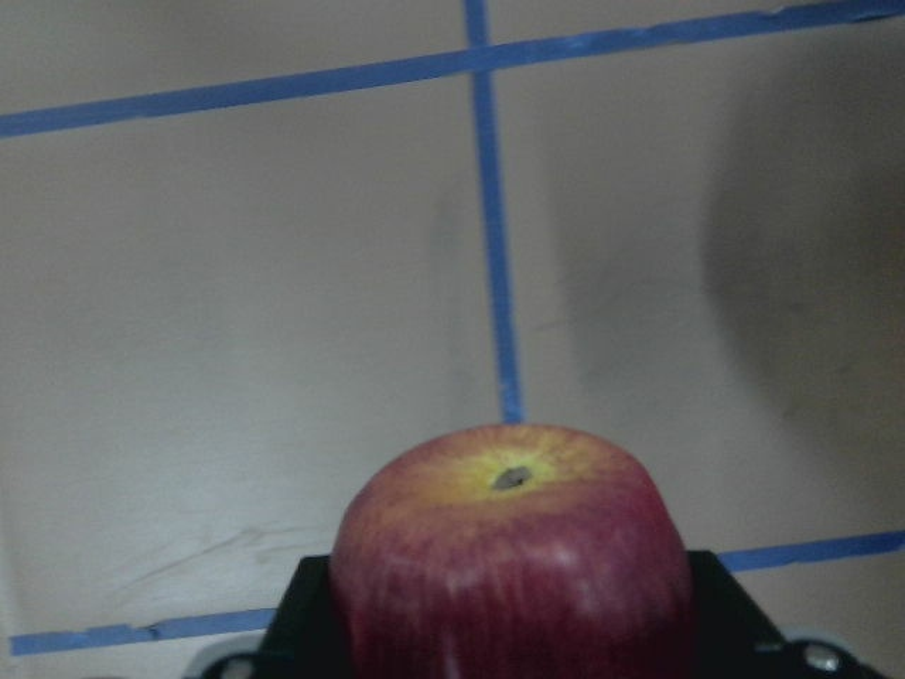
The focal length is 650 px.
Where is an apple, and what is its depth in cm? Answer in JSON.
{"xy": [506, 550], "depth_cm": 12.1}
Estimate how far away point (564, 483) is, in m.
0.138
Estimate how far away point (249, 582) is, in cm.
30.5
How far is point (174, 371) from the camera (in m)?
0.296
